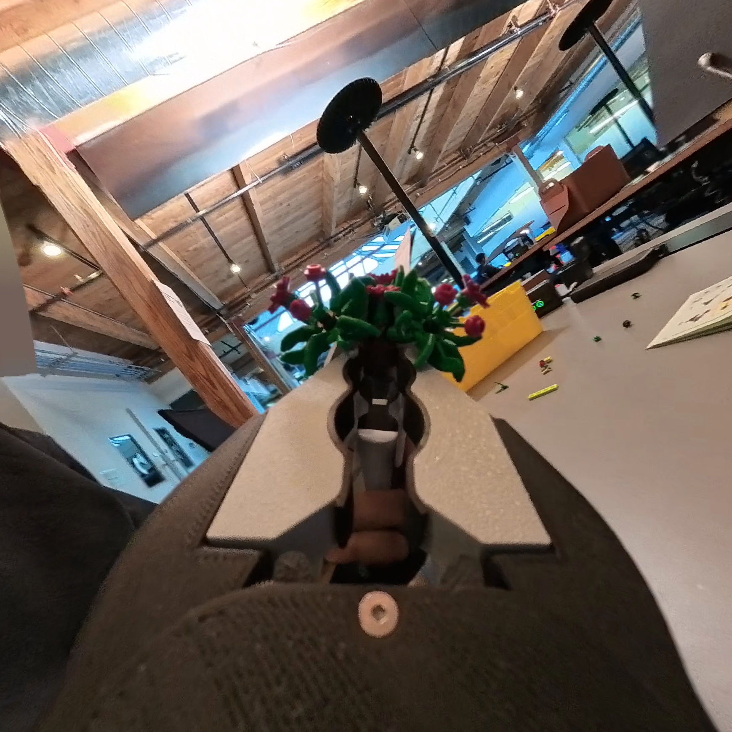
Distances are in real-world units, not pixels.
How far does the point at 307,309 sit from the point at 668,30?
2.013 ft

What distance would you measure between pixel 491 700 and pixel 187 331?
2.145m

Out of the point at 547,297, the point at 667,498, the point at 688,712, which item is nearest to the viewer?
the point at 688,712

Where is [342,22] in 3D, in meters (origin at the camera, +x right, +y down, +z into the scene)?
(-0.161, -2.441, 2.531)

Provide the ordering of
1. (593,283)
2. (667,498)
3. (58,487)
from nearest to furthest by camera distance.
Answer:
(667,498) < (58,487) < (593,283)

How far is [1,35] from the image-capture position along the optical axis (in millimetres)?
1962

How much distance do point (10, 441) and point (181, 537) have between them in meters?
0.261

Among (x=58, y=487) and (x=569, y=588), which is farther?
(x=58, y=487)

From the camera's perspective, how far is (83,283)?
3.705 m

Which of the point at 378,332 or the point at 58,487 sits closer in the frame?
the point at 378,332

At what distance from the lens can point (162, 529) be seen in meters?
0.066

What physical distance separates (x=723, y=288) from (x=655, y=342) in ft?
0.248

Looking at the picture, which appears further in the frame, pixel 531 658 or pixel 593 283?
pixel 593 283

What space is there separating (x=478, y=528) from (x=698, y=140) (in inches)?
79.05

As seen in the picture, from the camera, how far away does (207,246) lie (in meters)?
4.748

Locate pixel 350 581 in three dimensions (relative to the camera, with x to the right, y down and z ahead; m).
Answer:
(-0.008, 0.113, 0.174)

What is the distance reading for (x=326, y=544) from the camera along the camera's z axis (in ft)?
0.233

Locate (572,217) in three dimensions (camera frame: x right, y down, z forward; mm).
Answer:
(1317, -937, 2133)

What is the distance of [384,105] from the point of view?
3932mm

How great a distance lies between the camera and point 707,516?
0.139 metres

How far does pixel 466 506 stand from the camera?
0.223ft

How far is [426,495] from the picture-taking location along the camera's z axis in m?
0.071
